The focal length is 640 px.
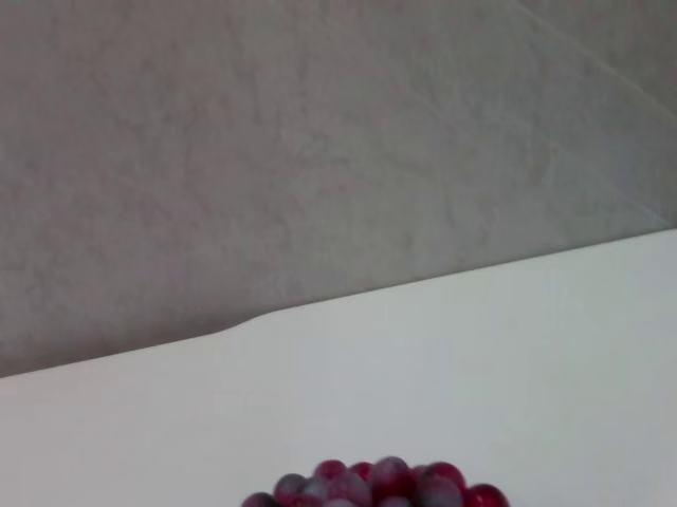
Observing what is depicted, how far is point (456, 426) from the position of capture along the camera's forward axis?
378 millimetres

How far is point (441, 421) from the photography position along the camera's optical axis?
38.7cm

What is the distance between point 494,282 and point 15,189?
0.444m

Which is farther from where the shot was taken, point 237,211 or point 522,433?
point 237,211

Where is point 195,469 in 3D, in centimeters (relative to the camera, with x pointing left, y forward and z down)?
(9.3, 40.0, 13.3)

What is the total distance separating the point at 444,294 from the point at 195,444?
9.83 inches

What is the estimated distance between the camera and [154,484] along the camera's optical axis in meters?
0.395

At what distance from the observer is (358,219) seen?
22.73 inches

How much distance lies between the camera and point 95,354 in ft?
2.128

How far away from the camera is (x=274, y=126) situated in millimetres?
555

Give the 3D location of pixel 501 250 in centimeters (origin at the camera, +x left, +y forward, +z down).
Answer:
(-14.3, 58.6, -0.4)

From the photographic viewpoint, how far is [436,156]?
55.4 centimetres

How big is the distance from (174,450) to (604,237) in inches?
16.08

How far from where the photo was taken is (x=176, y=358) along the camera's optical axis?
57.0 cm

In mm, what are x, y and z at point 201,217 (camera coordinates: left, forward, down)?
(131, 584, -35)

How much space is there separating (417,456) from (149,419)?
0.216 meters

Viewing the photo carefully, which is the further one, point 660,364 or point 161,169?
point 161,169

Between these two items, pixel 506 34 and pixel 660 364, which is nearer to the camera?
pixel 660 364

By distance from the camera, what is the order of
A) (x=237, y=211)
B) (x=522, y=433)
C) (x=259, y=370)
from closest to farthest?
1. (x=522, y=433)
2. (x=259, y=370)
3. (x=237, y=211)

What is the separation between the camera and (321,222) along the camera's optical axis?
580 mm

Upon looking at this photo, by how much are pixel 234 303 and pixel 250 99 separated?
0.636ft

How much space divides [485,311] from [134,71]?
0.361 metres

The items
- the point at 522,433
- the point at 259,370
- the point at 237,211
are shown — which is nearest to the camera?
the point at 522,433
